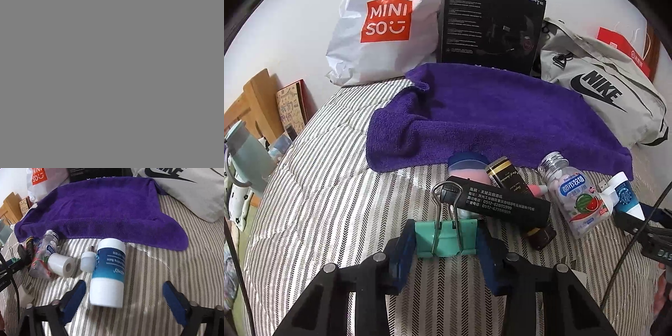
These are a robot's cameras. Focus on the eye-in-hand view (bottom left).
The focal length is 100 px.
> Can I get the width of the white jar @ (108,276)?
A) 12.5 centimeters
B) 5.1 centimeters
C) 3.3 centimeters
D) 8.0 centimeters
C)
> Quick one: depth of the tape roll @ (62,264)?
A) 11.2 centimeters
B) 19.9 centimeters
A)
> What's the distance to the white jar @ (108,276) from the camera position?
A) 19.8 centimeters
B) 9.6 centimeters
B)
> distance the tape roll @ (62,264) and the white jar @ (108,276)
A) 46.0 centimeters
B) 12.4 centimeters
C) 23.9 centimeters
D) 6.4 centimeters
D)
